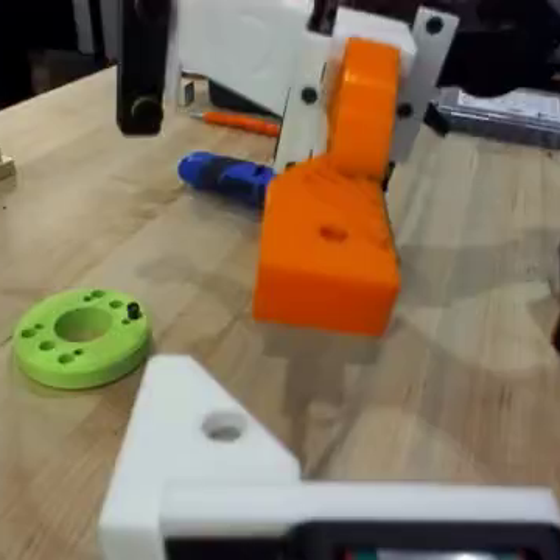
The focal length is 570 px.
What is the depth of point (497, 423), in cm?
37.4
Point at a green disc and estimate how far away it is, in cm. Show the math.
Location: (81, 333)
Edges: (14, 339), (150, 339)
Size in pixels = 150 − 14 = 136 px
Actual size ≈ 8.8 cm
Distance = focal length × actual size ÷ size in pixels = 570 × 8.8 ÷ 136 = 36.9 cm
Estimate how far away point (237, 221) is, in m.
0.56
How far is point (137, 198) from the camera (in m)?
0.58
